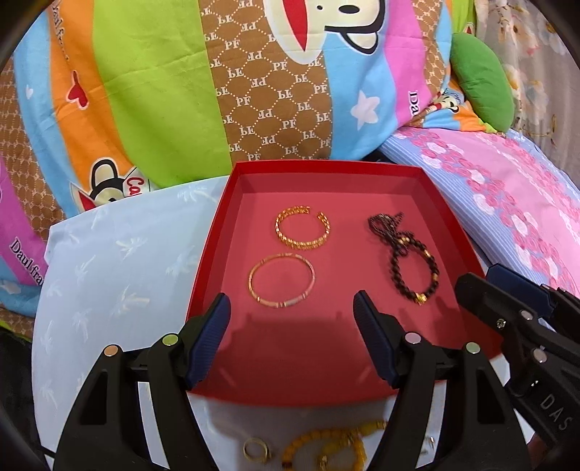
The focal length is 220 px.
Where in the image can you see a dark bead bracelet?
(413, 270)

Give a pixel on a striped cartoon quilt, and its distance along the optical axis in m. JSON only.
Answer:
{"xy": [254, 91], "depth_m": 0.227}

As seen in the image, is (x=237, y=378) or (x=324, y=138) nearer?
(x=237, y=378)

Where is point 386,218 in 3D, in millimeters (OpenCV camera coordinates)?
(112, -20, 242)

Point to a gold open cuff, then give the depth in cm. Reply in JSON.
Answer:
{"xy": [303, 228], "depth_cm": 24.6}

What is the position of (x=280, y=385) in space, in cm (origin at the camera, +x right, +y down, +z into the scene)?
(-0.8, 11.5, 14.3)

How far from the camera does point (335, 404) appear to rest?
0.13 m

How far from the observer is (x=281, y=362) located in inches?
6.13

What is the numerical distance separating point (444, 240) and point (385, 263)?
7.9 cm

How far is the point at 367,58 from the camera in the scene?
0.23 metres

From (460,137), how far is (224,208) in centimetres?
49.9

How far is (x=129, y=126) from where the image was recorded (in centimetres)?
20.8

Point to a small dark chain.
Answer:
(384, 221)

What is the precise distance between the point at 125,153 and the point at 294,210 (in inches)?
10.21

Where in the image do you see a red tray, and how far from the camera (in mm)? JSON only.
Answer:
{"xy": [326, 165], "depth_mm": 257}

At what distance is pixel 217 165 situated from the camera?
0.928 ft

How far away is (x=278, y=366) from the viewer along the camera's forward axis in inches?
6.02

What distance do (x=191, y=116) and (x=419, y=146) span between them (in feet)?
1.15

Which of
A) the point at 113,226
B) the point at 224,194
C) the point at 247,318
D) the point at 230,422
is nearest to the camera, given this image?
the point at 230,422

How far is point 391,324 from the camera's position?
82mm

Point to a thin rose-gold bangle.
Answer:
(281, 281)

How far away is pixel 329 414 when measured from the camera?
125 mm

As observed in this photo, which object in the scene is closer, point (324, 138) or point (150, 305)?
point (150, 305)
